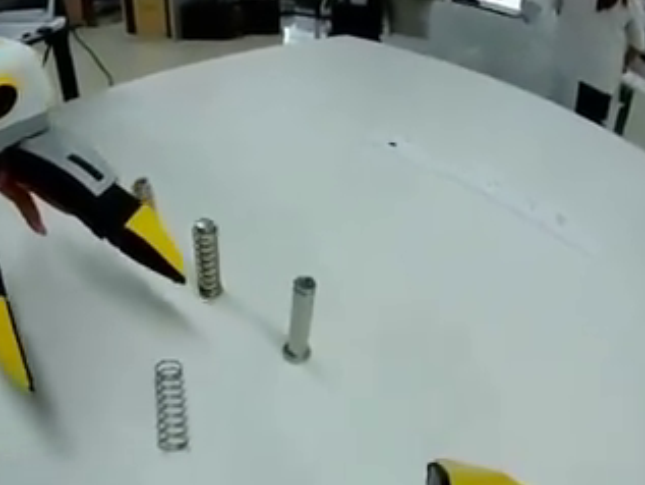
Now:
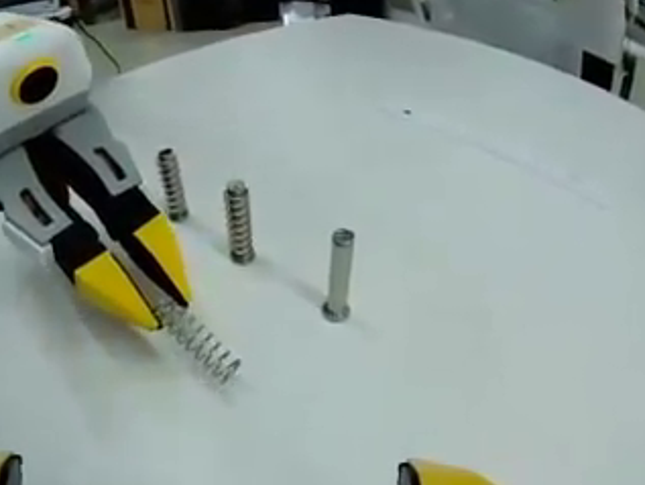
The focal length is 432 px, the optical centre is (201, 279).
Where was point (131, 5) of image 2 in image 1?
[133, 9]
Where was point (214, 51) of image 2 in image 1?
[204, 69]
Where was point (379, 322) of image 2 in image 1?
[344, 361]
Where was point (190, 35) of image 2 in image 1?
[189, 44]
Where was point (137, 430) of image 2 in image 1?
[98, 454]
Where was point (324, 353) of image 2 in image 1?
[284, 393]
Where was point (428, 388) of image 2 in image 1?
[385, 430]
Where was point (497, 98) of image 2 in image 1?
[487, 131]
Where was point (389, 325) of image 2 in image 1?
[352, 364]
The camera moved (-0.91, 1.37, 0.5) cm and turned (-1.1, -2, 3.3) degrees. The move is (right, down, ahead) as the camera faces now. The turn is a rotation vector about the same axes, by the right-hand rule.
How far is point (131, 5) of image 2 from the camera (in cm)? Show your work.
Match in image 1: (133, 9)
Lens distortion: too large to triangulate
Depth by eye ≈ 442.6 cm
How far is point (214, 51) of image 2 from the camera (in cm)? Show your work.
Match in image 1: (204, 69)
Lens distortion: too large to triangulate
Depth by eye ≈ 74.1 cm
